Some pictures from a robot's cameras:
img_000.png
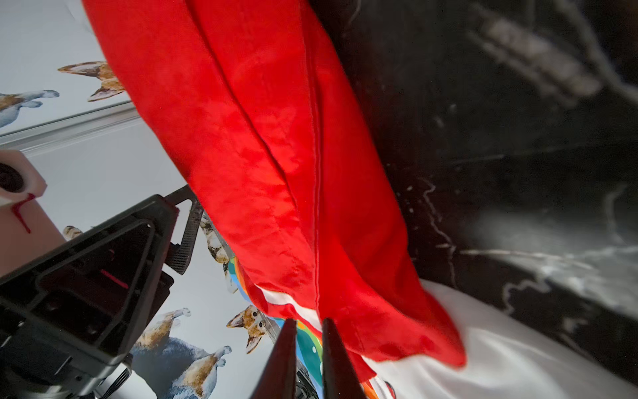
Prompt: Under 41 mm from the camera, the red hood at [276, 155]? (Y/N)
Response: N

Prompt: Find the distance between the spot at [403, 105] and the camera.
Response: 73 mm

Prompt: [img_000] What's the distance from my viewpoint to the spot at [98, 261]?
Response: 142 mm

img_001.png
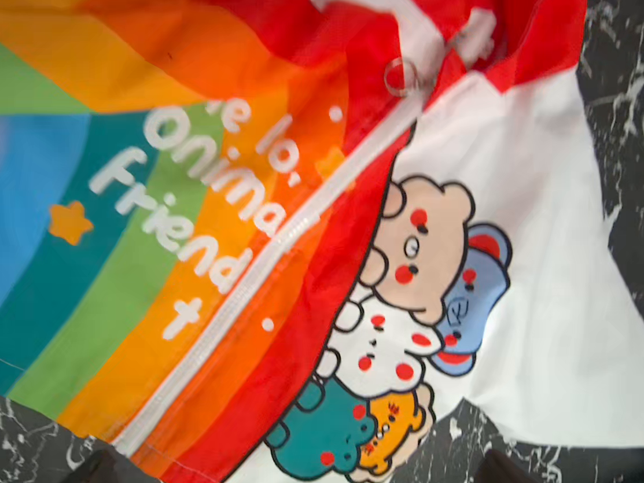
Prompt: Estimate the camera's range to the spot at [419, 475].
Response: 331 mm

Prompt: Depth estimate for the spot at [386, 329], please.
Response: 274 mm

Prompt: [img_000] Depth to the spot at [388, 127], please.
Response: 80 mm

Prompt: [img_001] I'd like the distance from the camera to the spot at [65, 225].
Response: 214 mm

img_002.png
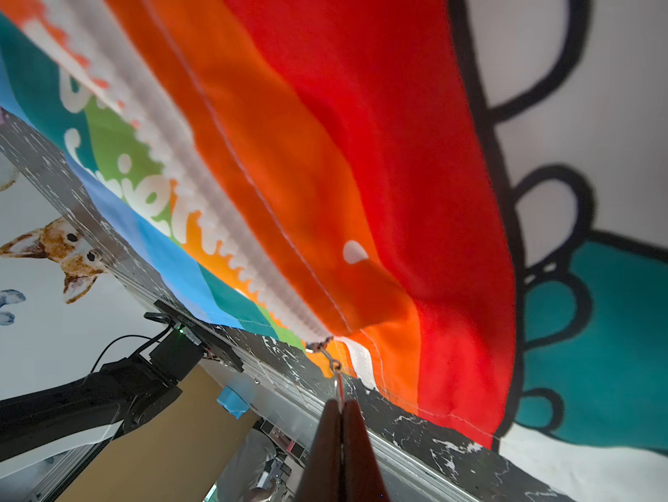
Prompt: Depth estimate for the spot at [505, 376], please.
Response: 91 mm

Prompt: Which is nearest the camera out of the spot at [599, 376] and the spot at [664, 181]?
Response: the spot at [664, 181]

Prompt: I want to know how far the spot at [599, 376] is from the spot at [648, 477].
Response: 46 mm

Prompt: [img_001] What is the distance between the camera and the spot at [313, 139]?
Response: 237 mm

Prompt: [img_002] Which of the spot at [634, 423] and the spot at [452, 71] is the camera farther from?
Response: the spot at [634, 423]

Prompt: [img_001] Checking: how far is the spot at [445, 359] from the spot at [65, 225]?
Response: 259 mm

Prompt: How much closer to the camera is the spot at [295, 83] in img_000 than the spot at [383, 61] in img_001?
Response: 162 mm

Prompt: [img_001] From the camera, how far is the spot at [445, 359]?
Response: 280 mm

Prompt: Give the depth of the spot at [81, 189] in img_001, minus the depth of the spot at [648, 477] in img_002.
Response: 130 mm

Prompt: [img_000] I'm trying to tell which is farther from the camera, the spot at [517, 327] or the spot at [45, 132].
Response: the spot at [45, 132]

